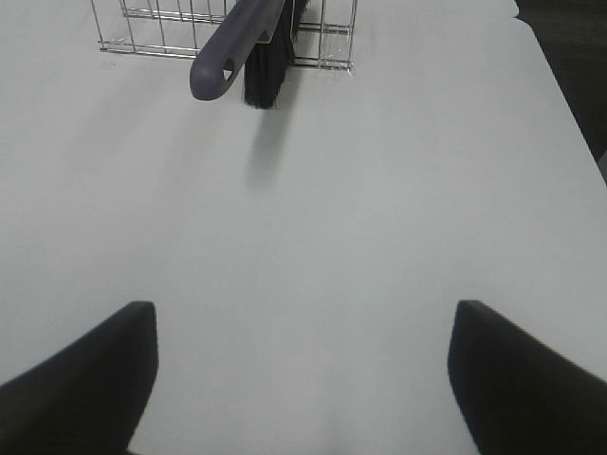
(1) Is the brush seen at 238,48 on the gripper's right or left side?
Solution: Left
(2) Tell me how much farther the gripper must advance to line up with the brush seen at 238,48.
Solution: 32.9 centimeters
